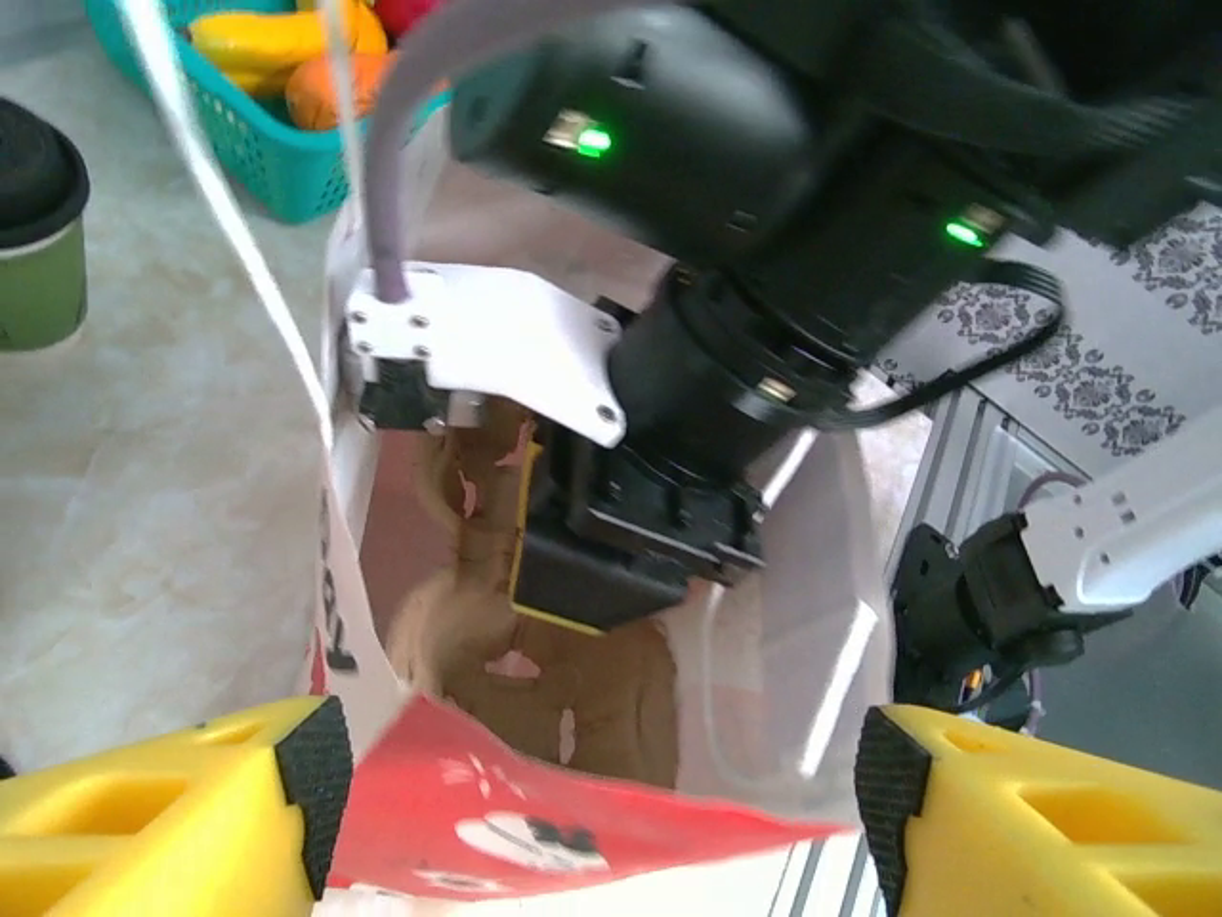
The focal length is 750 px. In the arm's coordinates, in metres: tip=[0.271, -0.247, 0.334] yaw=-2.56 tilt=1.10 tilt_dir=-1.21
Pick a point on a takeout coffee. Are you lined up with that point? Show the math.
Takeout coffee: at (27, 230)
Spot straight below the gripper: (325, 906)
Offset right in the picture: about -0.191 m
Offset up in the picture: about 0.245 m
Picture right, in the arm's axes = (cos(yaw), sin(yaw)) = (cos(-2.56), sin(-2.56)) = (-0.836, -0.549)
Picture up, in the arm's axes = (-sin(yaw), cos(yaw)) = (0.549, -0.836)
Move = offset right * picture right + offset up * picture up = -0.191 * (-0.836, -0.549) + 0.245 * (0.549, -0.836) = (0.294, -0.100) m
New position = tip + move = (0.271, -0.247) + (0.294, -0.100) = (0.565, -0.347) m
Distance to move = sqrt(0.294^2 + (-0.100)^2) = 0.311 m
Lined up (within 0.02 m)? 0.311 >= 0.02, so no
